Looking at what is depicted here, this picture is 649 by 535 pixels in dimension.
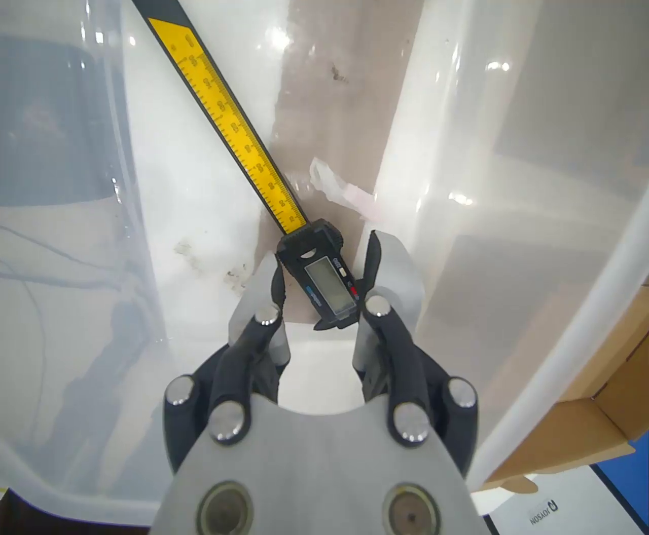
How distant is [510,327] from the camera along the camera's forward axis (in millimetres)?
115

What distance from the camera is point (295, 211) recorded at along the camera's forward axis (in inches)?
5.02

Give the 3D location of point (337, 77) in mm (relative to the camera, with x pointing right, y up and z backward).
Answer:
(7, 83, -109)

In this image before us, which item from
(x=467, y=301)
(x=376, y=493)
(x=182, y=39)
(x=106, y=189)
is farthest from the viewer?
(x=467, y=301)

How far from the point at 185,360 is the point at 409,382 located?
17.7 cm

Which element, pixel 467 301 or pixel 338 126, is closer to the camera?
pixel 338 126

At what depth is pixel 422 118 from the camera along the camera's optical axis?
0.12 m

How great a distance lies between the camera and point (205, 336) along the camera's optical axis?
17.0 centimetres

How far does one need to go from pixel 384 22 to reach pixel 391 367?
0.14 m

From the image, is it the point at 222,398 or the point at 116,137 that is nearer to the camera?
the point at 222,398

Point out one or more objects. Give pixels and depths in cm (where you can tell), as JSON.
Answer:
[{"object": "clear plastic bin", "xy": [511, 192]}, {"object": "digital caliper", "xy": [325, 286], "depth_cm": 14.1}]

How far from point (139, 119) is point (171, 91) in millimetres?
21

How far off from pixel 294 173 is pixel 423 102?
7.4 cm

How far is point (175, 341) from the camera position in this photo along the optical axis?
170 mm

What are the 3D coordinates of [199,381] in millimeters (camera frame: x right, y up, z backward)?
(-37, -36, -70)

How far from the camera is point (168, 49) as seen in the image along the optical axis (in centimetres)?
9.1

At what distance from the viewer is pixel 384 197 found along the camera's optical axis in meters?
0.14

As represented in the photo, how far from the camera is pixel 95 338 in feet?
0.53
